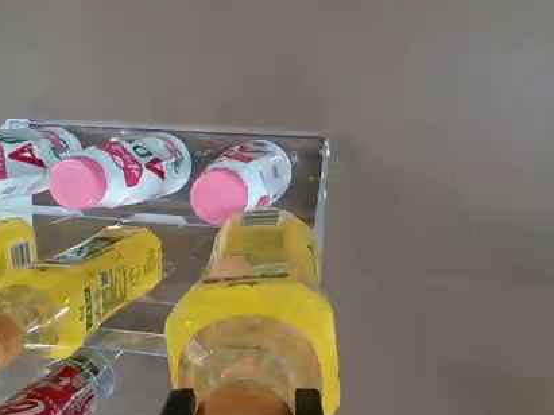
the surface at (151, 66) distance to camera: 0.567 meters
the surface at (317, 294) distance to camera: 0.194 meters
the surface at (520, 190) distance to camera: 0.529 meters
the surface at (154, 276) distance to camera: 0.477 meters
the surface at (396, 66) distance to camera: 0.529 meters
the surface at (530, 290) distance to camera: 0.542 meters
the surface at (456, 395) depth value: 0.572 meters
